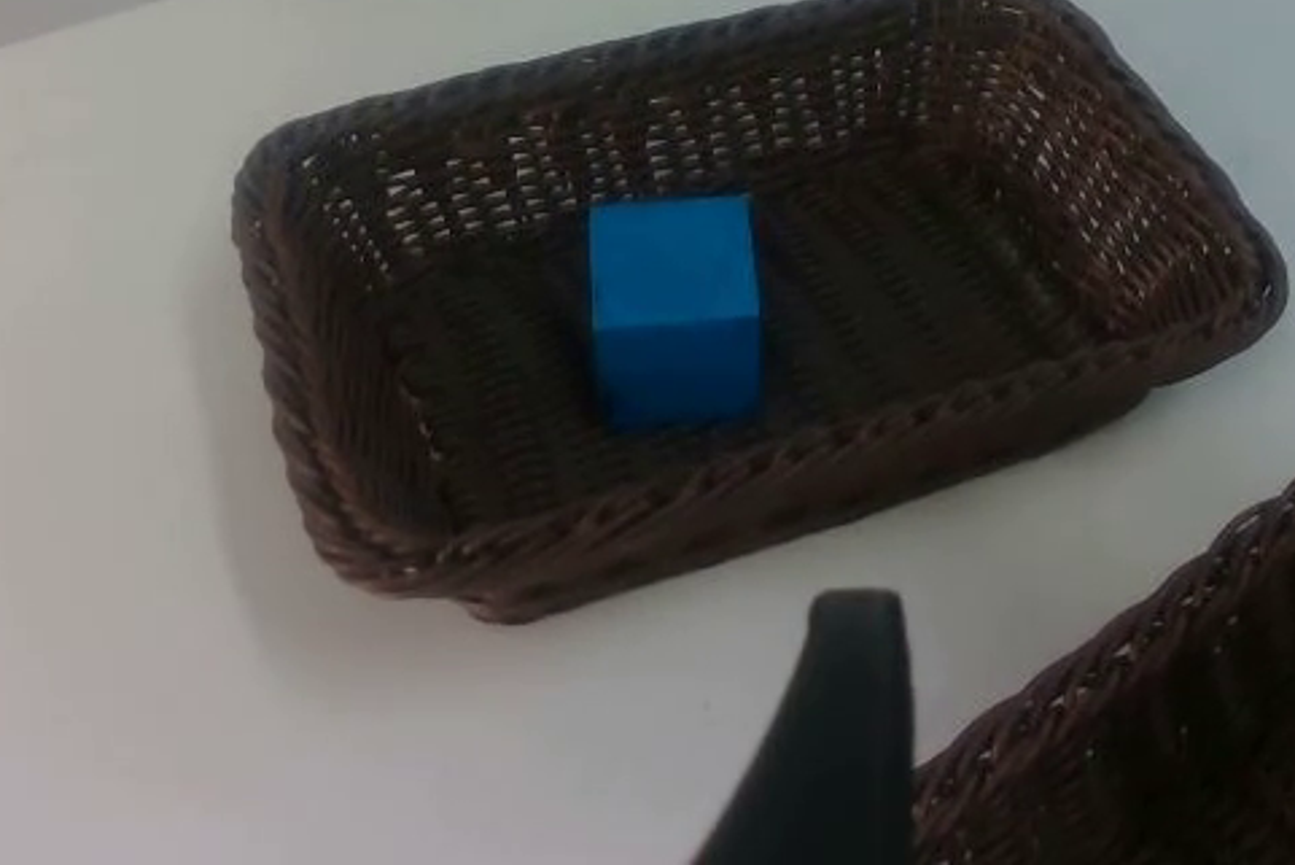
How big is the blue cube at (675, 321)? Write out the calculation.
Real size ≈ 6.9 cm
Opposite edges: (669, 200), (681, 420)
Size in the image = sqrt((681 - 669)^2 + (420 - 200)^2) = 220 px
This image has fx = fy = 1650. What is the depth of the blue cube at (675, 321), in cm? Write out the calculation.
Depth = focal length * real size / size in the image = 1650 * 6.9 / 220 = 51.8 cm
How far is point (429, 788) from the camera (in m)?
0.45
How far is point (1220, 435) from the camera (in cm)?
53.9
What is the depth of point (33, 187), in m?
0.61
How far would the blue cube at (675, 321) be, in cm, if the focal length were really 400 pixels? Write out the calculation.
Depth = focal length * real size / size in the image = 400 * 6.9 / 220 = 12.5 cm
